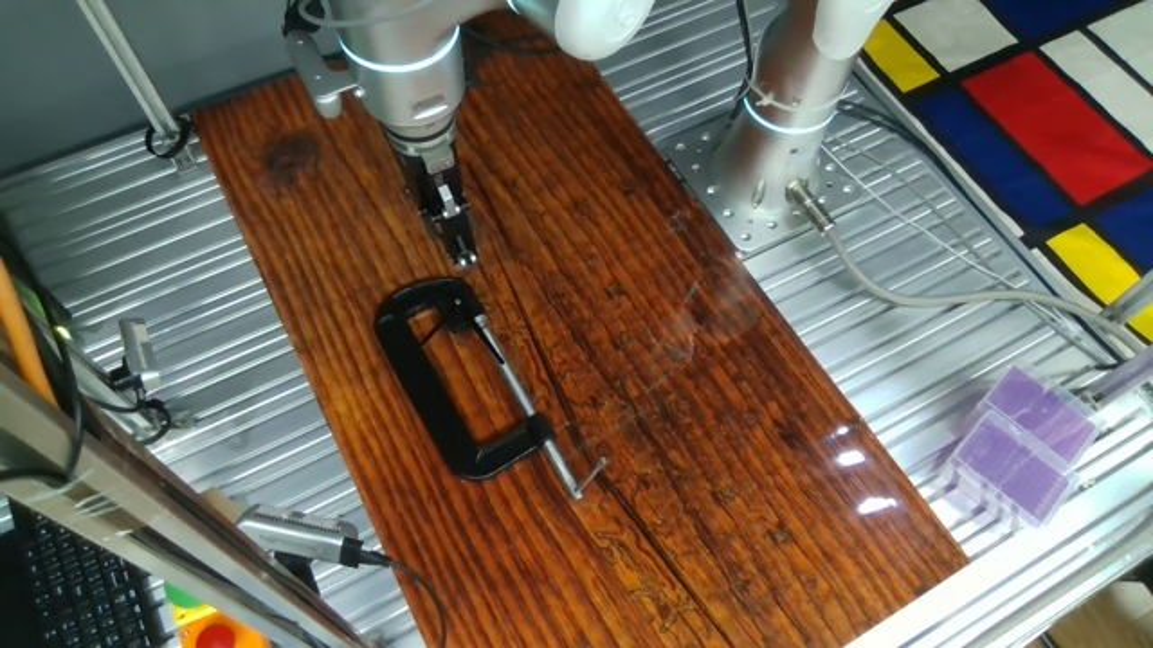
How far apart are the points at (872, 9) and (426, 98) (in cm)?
52.4
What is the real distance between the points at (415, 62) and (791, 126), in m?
0.571
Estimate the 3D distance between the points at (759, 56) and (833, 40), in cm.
11.3
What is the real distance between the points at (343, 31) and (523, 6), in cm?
14.7
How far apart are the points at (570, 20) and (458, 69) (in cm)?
15.0
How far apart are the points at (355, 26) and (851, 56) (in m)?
0.612
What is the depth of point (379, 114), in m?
0.740
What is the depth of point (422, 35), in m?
0.660
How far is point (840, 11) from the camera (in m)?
0.892
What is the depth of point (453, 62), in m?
0.723
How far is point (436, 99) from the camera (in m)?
0.728
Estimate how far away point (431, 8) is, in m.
0.645
